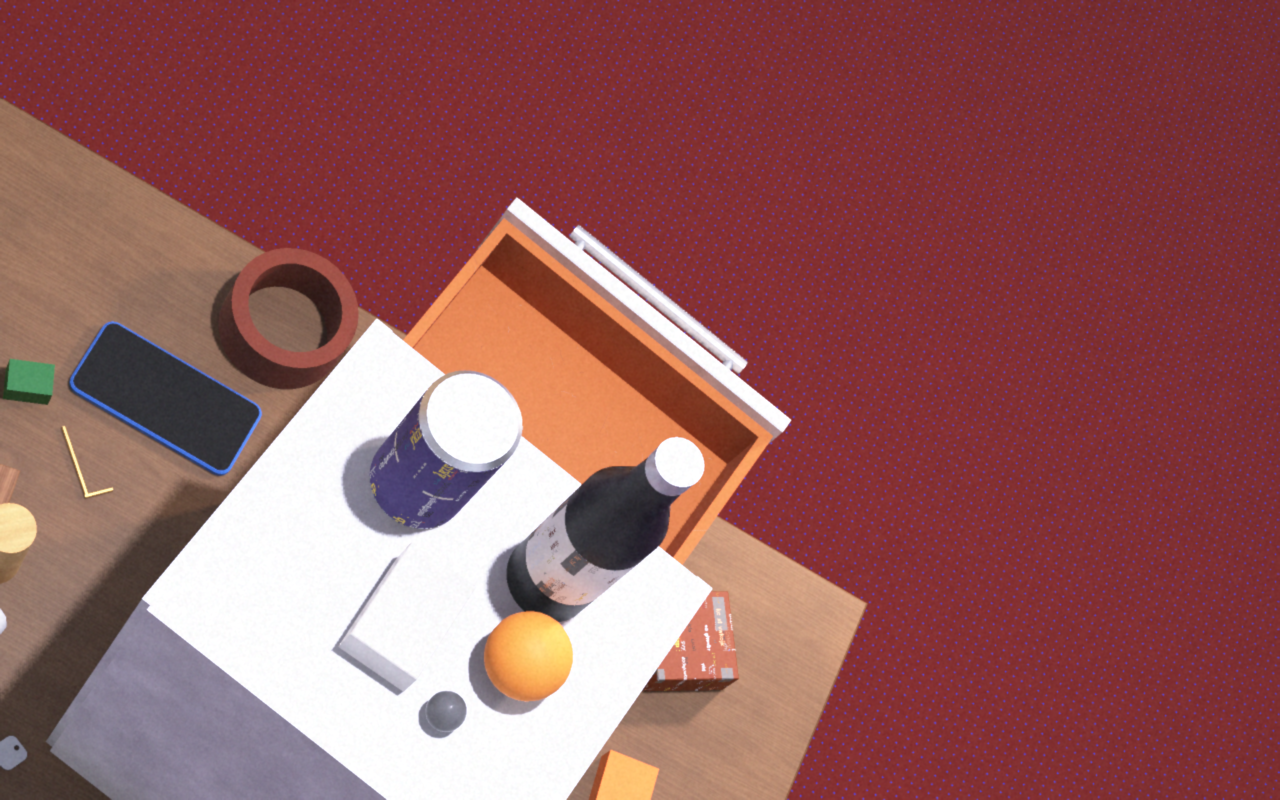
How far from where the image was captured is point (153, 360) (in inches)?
81.67

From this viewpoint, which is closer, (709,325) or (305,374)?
(305,374)

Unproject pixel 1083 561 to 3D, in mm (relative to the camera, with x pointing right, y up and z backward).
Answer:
(571, -208, -3405)

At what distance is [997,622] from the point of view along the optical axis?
10.912 ft

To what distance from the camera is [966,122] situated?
3.588 meters

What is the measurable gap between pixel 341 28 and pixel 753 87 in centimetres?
55.8

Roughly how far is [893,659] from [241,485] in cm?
169.8

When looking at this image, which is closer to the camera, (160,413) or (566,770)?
(566,770)

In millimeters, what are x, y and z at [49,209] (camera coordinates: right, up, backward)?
(-468, 151, -2097)

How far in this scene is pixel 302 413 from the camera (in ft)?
5.601

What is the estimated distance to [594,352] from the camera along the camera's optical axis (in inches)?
74.59

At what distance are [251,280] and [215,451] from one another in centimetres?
13.8

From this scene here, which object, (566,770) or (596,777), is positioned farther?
(596,777)

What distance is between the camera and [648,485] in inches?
60.63

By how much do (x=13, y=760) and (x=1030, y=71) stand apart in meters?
2.122

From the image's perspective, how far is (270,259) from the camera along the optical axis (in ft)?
6.881

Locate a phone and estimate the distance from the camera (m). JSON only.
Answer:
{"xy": [165, 398], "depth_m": 2.067}

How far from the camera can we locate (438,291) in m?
3.207
